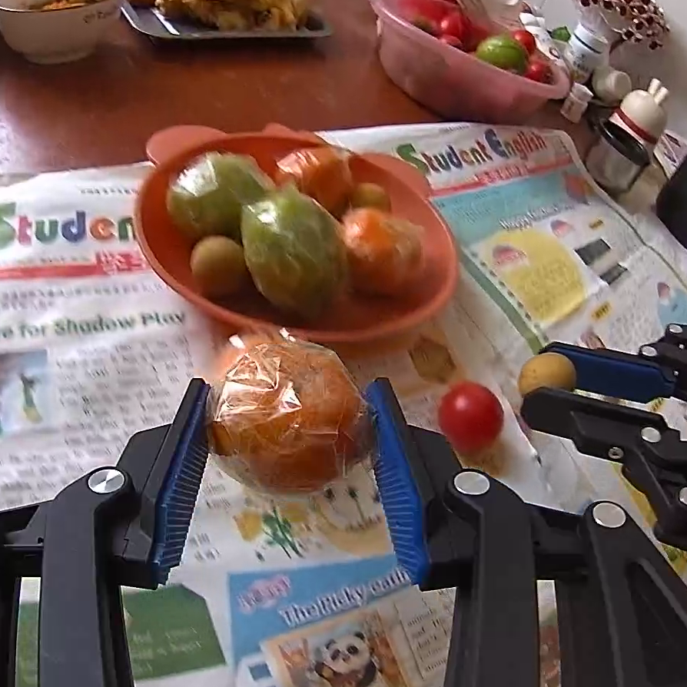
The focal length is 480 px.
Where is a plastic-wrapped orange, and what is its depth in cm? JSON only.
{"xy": [288, 415], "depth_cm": 9.8}
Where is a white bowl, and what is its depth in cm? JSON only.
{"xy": [62, 34], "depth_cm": 29.6}
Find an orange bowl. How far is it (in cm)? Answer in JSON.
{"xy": [365, 311], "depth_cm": 22.0}
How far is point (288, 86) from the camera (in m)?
0.366
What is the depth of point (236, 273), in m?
0.198
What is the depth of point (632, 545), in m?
0.053
